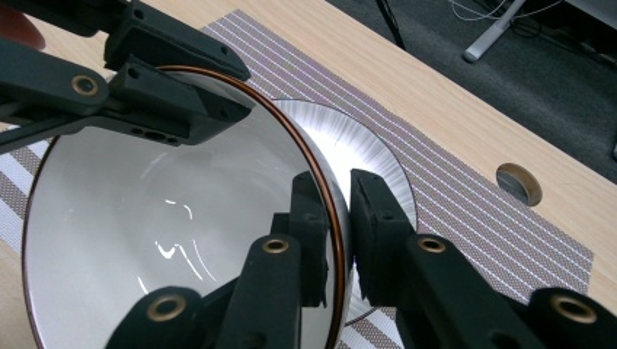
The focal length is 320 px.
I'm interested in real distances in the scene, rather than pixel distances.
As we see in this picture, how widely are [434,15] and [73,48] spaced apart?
5.816 ft

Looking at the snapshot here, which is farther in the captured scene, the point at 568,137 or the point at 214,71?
the point at 568,137

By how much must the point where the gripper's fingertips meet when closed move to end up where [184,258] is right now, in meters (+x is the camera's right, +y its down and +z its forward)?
(-0.065, 0.032, 0.031)

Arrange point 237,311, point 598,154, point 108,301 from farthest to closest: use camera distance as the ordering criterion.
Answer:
point 598,154
point 108,301
point 237,311

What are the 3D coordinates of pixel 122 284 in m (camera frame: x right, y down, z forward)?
(-0.080, 0.048, 0.136)

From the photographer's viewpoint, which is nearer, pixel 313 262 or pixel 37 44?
pixel 313 262

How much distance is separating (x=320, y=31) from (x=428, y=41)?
1.367m

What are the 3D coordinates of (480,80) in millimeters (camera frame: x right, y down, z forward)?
(804, -435, 1461)

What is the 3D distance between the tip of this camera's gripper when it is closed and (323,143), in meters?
0.174

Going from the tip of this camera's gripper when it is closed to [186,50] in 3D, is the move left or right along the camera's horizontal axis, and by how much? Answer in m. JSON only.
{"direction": "left", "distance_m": 0.046}

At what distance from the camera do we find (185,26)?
0.097 metres

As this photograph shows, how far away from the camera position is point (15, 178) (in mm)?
228

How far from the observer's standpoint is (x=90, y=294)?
127 millimetres

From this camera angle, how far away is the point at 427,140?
322 millimetres

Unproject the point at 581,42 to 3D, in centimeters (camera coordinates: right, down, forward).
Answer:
(148.9, -71.6, 171.4)

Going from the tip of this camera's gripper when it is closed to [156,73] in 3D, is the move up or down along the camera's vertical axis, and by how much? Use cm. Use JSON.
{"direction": "up", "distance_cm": 3.4}

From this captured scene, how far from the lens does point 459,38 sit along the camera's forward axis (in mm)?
1592

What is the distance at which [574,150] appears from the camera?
1.351m

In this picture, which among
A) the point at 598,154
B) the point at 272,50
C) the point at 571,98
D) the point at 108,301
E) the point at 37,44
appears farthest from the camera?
the point at 571,98

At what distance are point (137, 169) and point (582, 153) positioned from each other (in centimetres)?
174.9

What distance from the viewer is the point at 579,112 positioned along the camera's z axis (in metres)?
1.489

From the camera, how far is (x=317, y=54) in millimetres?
358

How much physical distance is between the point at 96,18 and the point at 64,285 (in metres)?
0.101

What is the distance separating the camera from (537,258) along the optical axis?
27.8 centimetres

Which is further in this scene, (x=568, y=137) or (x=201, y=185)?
(x=568, y=137)

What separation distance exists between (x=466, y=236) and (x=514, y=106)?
143.4 centimetres

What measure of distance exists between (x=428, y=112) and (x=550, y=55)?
186.3 centimetres
